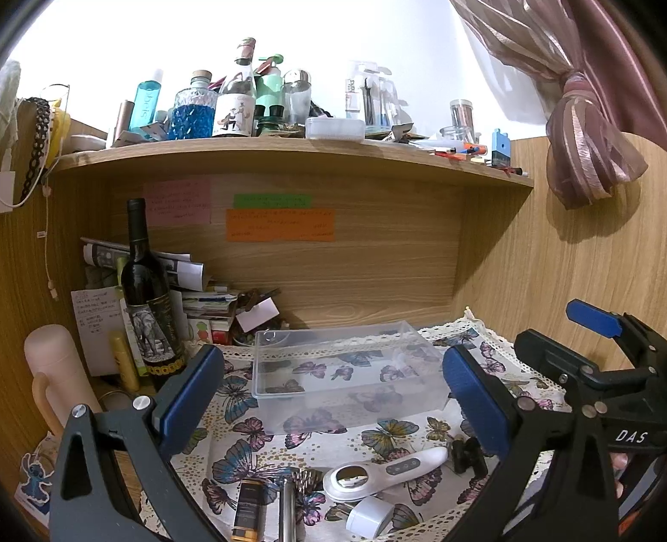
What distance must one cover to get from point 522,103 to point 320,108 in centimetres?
44.0

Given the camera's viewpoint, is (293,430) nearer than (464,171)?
Yes

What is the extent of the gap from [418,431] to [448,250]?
43.8 cm

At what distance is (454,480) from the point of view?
0.198 m

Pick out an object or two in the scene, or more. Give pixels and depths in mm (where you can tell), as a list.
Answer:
- pink flask (55,372)
- clear plastic box (342,372)
- small amber bottle (248,509)
- small white cap (370,516)
- butterfly cloth (248,454): 238 mm
- dark wine bottle (147,295): 275 mm

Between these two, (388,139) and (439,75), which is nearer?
(388,139)

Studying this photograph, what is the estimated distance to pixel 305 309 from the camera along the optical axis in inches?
21.31

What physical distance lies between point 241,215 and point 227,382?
0.296 metres

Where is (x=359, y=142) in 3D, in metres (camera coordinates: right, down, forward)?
(0.029, -0.145, 0.270)

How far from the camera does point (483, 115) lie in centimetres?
48.8

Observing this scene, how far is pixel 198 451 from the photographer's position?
8.76 inches

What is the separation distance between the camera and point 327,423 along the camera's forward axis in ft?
0.940

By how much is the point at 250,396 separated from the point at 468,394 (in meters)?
0.339

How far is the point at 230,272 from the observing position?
48.3 cm

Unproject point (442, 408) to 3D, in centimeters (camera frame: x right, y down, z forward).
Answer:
(16.0, 20.0, 32.4)

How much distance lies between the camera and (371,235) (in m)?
0.539

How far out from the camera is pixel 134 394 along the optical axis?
0.297 metres

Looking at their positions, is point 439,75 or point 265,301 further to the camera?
point 439,75
